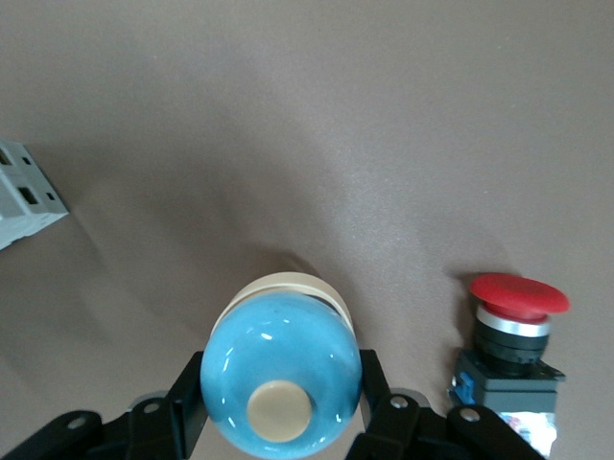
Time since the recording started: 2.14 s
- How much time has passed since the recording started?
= 2.14 s
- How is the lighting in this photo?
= Rather dim, with soft shadows
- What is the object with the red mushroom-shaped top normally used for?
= Stopping a machine in an emergency
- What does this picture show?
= Black gripper fingers are on either side of a shiny blue bell with a cream button and base, with a red-topped push button to the right and part of a white device at the left edge, all on a plain greyish surface.
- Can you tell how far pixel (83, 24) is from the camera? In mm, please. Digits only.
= 156
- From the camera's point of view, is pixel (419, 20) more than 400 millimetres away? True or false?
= false
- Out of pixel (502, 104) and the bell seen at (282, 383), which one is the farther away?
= pixel (502, 104)
